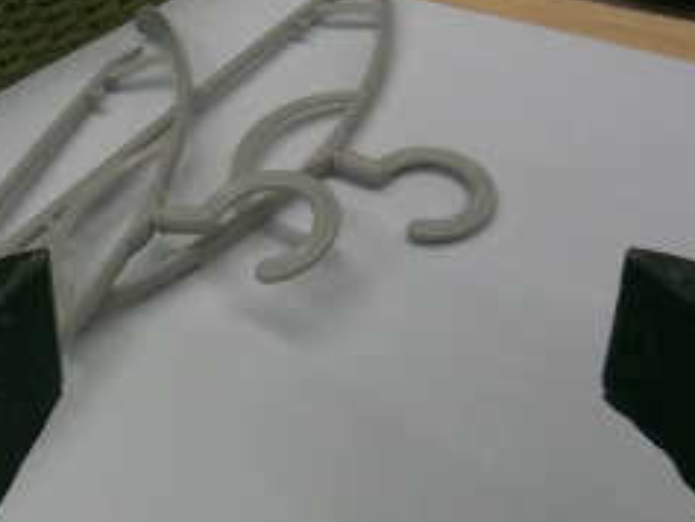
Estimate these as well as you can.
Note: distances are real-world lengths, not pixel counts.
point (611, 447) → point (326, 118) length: 22.3 cm
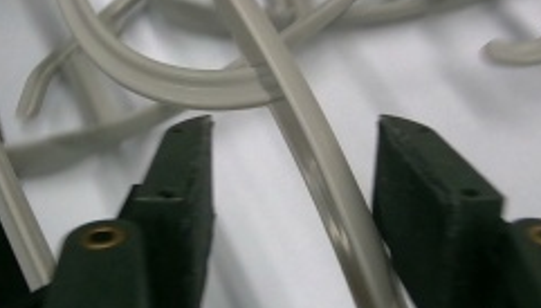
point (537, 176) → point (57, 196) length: 20.3 cm
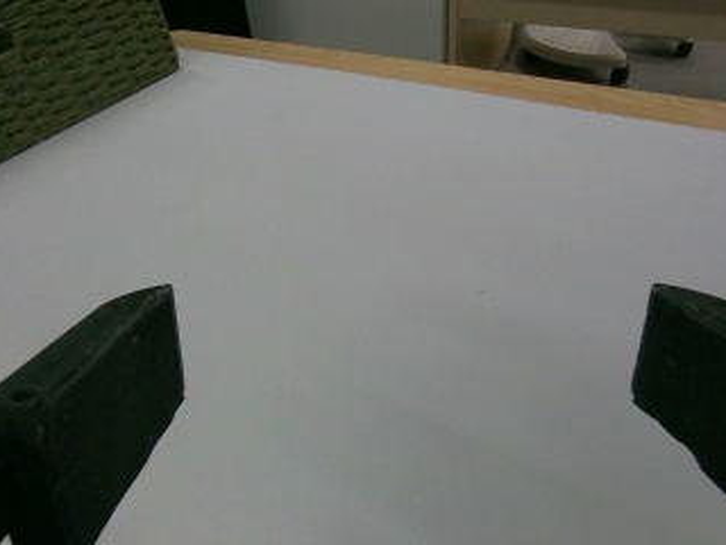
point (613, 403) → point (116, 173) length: 37.2 cm
